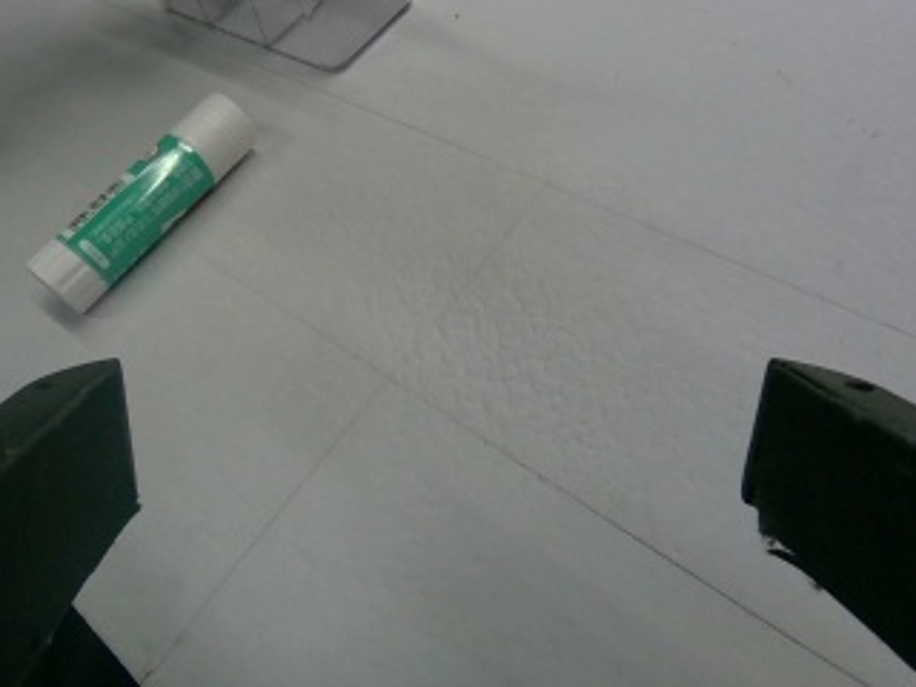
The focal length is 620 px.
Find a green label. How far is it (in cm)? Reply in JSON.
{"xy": [147, 201], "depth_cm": 22.3}
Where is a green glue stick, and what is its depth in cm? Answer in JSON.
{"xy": [93, 253], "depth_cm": 21.5}
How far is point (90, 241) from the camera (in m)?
0.215
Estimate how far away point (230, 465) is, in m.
0.191
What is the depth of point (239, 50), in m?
0.293
